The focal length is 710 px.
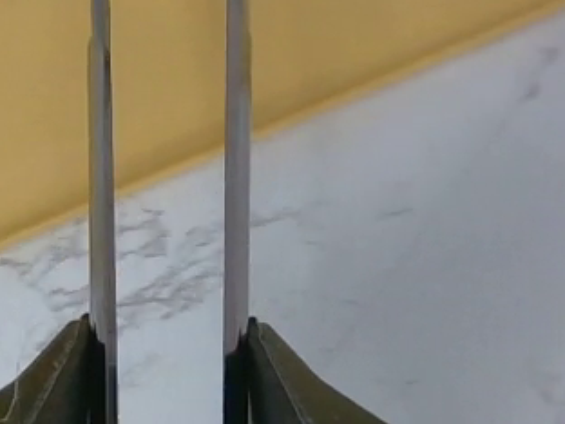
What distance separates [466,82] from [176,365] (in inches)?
5.78

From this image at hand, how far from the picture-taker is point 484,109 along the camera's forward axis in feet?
0.89

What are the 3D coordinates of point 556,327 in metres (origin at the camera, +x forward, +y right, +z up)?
(0.272, 0.099, -0.042)

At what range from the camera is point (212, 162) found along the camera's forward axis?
25.4cm

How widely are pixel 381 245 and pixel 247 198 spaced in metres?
0.05

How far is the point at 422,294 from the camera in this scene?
0.876 feet

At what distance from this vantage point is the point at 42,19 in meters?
0.25

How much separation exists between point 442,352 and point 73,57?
173mm

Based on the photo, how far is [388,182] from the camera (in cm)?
26.6

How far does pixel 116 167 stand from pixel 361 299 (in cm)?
10.1

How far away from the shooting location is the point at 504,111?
10.64 inches

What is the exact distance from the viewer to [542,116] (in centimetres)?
27.2

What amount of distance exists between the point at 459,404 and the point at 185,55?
162 millimetres

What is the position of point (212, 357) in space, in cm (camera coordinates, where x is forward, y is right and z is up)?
(25.9, -2.6, -5.4)

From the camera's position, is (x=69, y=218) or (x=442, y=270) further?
(x=442, y=270)

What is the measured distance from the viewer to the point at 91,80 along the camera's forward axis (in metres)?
0.25

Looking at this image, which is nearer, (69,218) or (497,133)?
(69,218)

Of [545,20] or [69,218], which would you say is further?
[545,20]

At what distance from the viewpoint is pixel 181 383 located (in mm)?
258

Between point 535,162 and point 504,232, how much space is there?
28 mm

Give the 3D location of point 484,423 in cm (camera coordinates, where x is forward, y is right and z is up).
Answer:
(26.9, 7.3, -7.8)
